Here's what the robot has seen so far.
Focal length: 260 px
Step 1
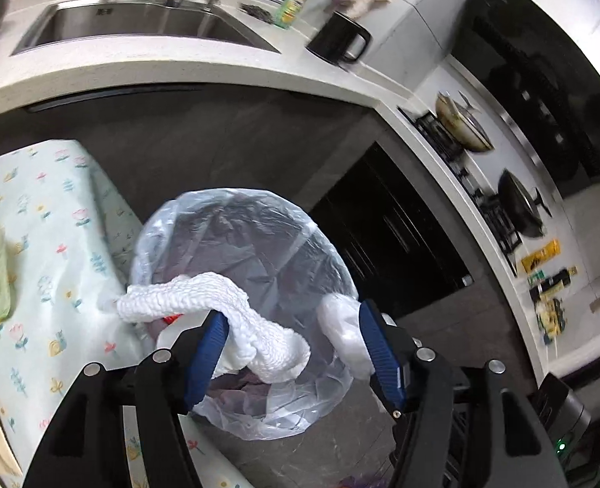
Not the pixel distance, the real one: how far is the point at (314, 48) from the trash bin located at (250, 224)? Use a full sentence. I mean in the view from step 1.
The actual distance between the point at (314, 48) and the trash bin located at (250, 224) is close to 26.1 inches.
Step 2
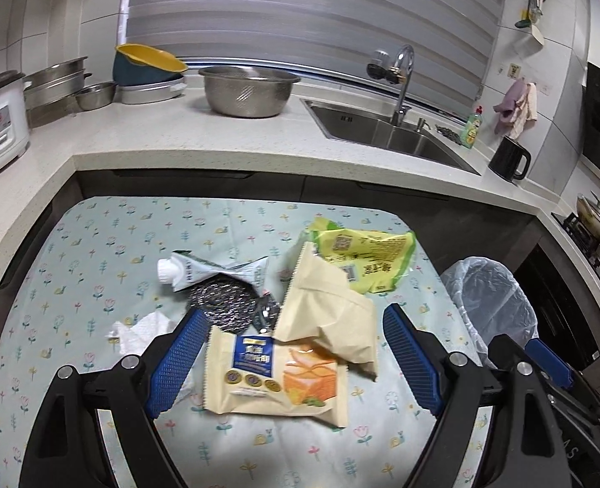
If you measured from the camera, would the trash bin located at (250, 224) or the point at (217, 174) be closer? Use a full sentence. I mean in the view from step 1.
Between the trash bin located at (250, 224) and the point at (217, 174), the one more in the foreground is the trash bin located at (250, 224).
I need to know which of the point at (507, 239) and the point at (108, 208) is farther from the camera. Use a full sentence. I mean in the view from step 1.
Out of the point at (507, 239) and the point at (108, 208), the one further from the camera is the point at (507, 239).
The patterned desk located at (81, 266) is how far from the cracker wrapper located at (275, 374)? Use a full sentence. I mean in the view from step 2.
Taking depth into account, the cracker wrapper located at (275, 374) and the patterned desk located at (81, 266) are 12.2 inches apart.
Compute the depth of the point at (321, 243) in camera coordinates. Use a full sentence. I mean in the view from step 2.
Relative to the camera, the point at (321, 243) sits at a depth of 11.4 inches.
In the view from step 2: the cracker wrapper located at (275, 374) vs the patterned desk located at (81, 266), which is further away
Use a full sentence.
Between the cracker wrapper located at (275, 374) and the patterned desk located at (81, 266), the greater distance from the camera belongs to the patterned desk.
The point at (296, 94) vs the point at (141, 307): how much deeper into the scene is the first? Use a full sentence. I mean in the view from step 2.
From the camera, the point at (296, 94) is more distant than the point at (141, 307) by 24.0 inches.
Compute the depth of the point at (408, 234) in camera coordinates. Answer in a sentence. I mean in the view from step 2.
The camera's distance to the point at (408, 234) comes out to 12.4 inches.
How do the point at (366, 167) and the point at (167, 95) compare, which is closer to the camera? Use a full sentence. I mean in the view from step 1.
Weighing the point at (366, 167) against the point at (167, 95) for camera distance, the nearer is the point at (167, 95).
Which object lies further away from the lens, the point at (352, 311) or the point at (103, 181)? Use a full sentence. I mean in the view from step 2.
Of the point at (352, 311) and the point at (103, 181), the camera is farther from the point at (103, 181).
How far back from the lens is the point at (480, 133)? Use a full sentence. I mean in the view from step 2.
Along the camera's viewing axis, the point at (480, 133) is 39.6 inches out.
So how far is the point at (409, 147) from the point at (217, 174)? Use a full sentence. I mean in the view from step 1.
The distance from the point at (409, 147) to the point at (217, 174) is 22.8 inches.
